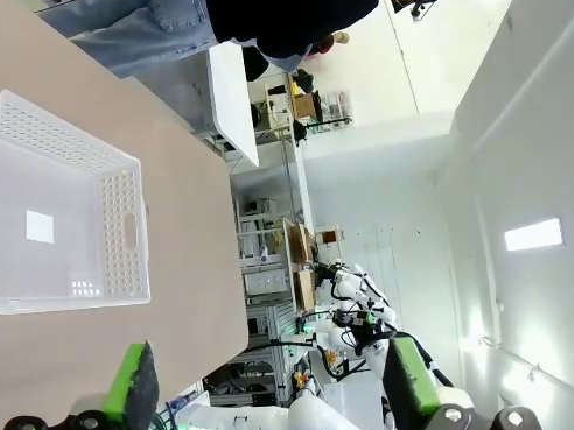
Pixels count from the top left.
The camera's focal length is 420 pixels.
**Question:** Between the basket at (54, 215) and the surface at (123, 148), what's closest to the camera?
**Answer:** The basket at (54, 215) is nearer.

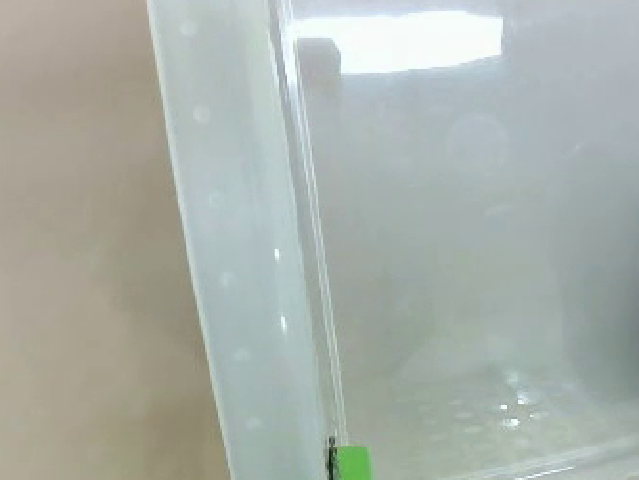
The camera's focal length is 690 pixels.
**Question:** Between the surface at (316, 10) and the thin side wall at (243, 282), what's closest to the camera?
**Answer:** The thin side wall at (243, 282) is nearer.

